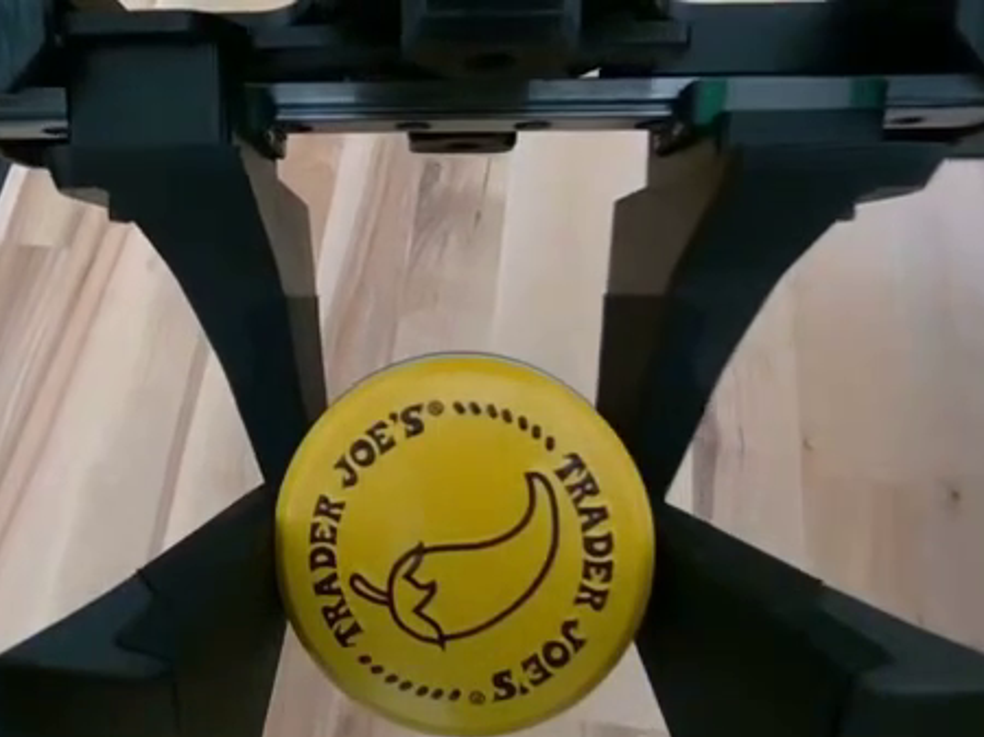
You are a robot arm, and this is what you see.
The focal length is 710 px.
Prompt: How wide must the gripper open to fit around the lid at pixel (464, 515) in cm? Answer in JSON.
Response: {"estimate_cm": 4.6}

Prompt: Please report the distance between the lens and the lid at pixel (464, 515). Measure in cm. Answer in JSON.
Response: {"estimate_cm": 8.8}

